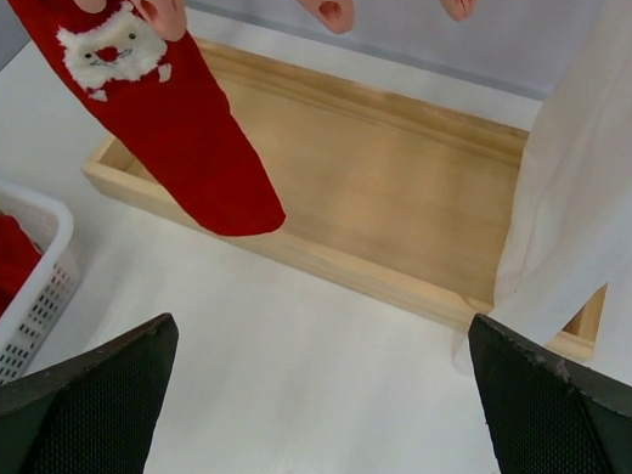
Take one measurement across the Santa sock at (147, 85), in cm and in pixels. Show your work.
Real size ≈ 7.3 cm
Endpoints: (105, 126), (194, 41)
Size in pixels = √((194 − 105)² + (126 − 41)²) = 123 px
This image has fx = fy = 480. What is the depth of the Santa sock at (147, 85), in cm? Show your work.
Distance from the camera = focal length × real size ÷ size in pixels = 480 × 7.3 ÷ 123 = 28.5 cm
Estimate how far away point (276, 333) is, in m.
0.496
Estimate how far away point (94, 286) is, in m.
0.527
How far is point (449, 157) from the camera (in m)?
0.580
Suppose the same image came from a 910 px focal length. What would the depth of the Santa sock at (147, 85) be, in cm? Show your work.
Distance from the camera = focal length × real size ÷ size in pixels = 910 × 7.3 ÷ 123 = 54.0 cm
